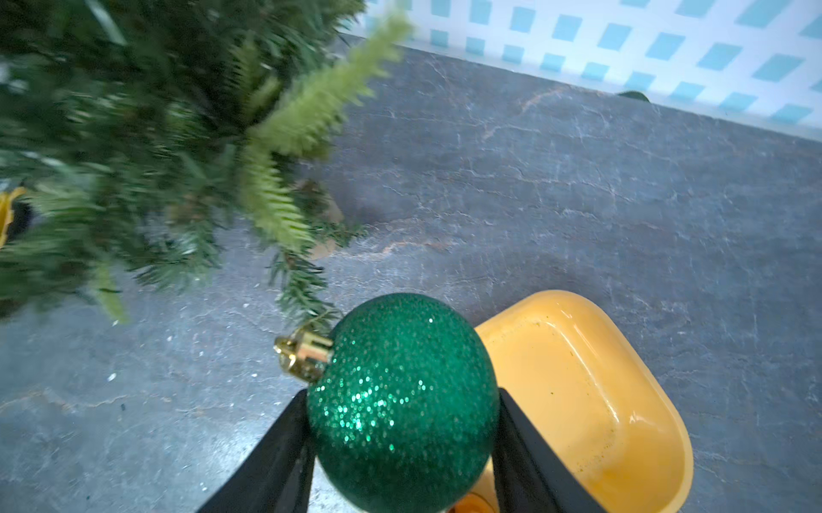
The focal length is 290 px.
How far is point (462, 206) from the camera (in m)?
0.365
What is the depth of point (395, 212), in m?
0.370
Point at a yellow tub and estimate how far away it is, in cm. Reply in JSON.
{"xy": [569, 367], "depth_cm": 30.0}
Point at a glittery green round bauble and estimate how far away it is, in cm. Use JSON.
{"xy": [403, 398], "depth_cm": 6.9}
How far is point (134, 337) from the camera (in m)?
0.346
